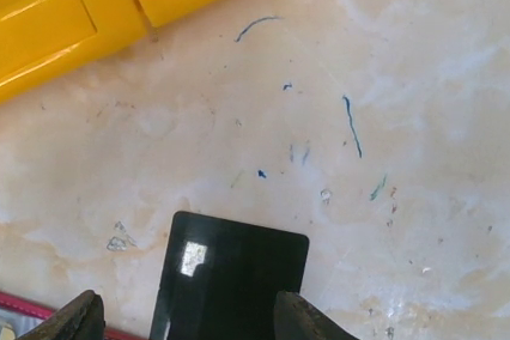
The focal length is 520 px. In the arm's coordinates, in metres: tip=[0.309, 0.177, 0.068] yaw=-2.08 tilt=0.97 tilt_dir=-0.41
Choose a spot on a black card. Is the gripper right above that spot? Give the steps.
Black card: pixel (235, 261)
Spot straight below the gripper: (213, 295)
Gap right in the picture ≈ 0.007 m
Gap up in the picture ≈ 0.013 m
Picture right, in the arm's axes = (cos(yaw), sin(yaw)) = (cos(-2.08), sin(-2.08)) = (-0.487, -0.873)
Picture up, in the arm's axes = (-sin(yaw), cos(yaw)) = (0.873, -0.487)
Move = gap right × picture right + gap up × picture up = 0.007 × (-0.487, -0.873) + 0.013 × (0.873, -0.487) = (0.008, -0.012) m
New position = tip + move = (0.309, 0.177) + (0.008, -0.012) = (0.317, 0.165) m
Distance to move = √(0.008² + (-0.012)²) = 0.014 m
Lined up (within 0.02 m)? 0.014 < 0.02, so yes
